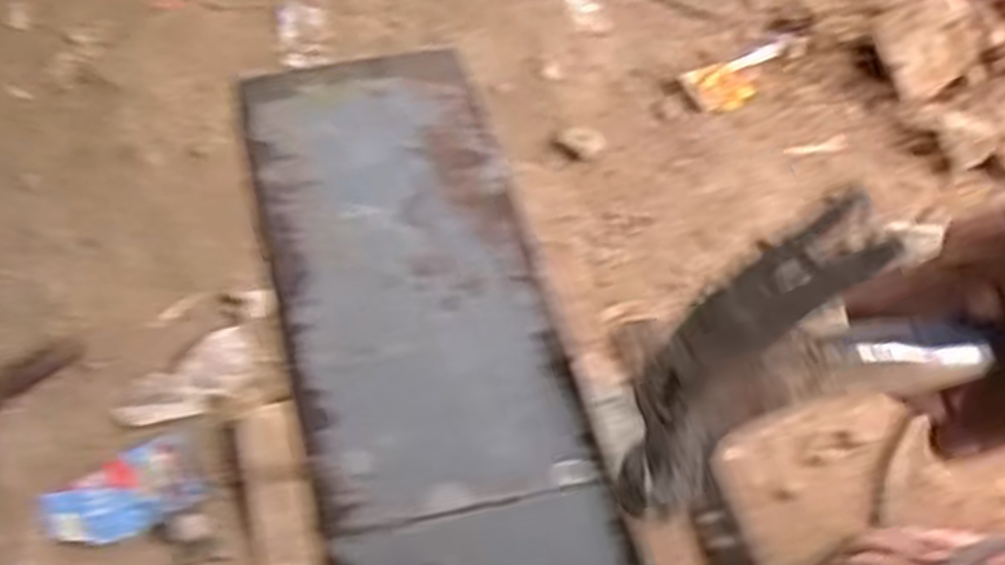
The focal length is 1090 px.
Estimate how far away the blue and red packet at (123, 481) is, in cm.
96.9
